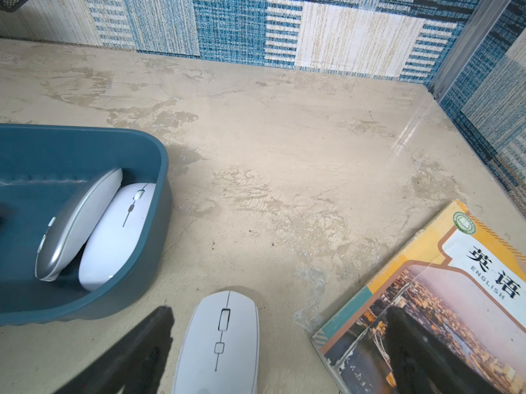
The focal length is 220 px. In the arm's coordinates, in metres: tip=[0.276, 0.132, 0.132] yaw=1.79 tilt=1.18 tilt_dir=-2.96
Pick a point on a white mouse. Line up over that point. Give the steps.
White mouse: pixel (218, 361)
Going straight down, the gripper lands at: (266, 359)
Error right in the image: about -0.036 m
Error up in the image: about -0.004 m
Image right, in the arm's axes = (cos(yaw), sin(yaw)) = (cos(1.79), sin(1.79)) = (-0.217, 0.976)
Image up, in the arm's axes = (-sin(yaw), cos(yaw)) = (-0.976, -0.217)
Move = error right * image right + error up * image up = -0.036 * (-0.217, 0.976) + (-0.004) * (-0.976, -0.217) = (0.012, -0.034) m
Target = tip + move = (0.276, 0.132) + (0.012, -0.034) = (0.288, 0.098) m
Distance to move = sqrt(0.012^2 + (-0.034)^2) = 0.036 m
Already lined up (within 0.02 m)? 0.036 >= 0.02, so no
